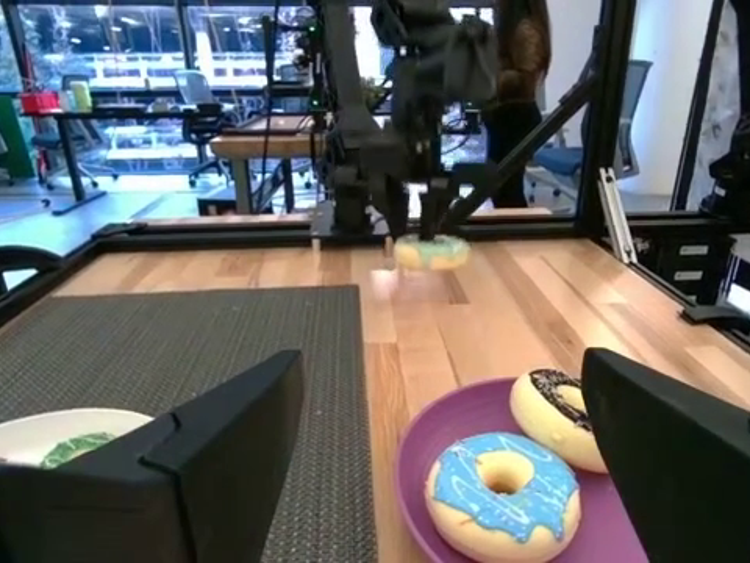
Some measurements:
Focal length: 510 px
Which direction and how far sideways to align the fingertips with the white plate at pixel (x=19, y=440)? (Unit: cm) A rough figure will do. 26 centimeters left.
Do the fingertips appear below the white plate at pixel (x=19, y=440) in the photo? No.
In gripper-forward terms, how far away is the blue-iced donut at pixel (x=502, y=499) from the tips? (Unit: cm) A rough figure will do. 11 centimeters.
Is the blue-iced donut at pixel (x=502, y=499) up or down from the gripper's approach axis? Down.
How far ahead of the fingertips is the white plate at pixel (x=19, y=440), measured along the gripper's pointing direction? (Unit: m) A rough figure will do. 0.17 meters.
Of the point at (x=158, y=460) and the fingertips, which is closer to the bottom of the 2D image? The point at (x=158, y=460).
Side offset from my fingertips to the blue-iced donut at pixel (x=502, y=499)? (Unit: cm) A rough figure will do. 4 centimeters right.
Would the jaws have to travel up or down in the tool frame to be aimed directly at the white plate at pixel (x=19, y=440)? Down.
